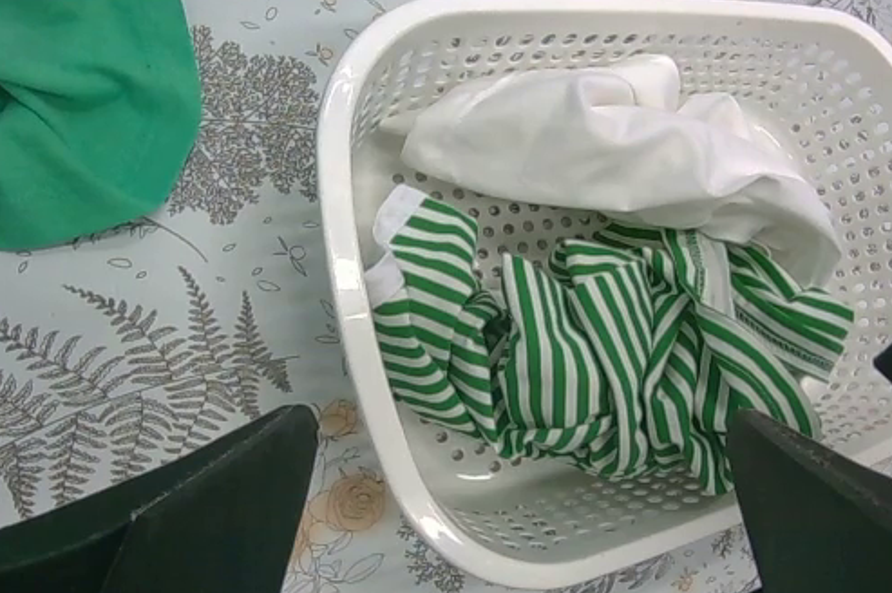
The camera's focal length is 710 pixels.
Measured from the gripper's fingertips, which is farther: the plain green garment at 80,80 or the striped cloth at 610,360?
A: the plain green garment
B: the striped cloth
A

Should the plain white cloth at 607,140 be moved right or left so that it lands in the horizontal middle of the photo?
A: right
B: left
B

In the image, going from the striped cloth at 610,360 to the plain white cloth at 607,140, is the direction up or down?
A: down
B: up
B

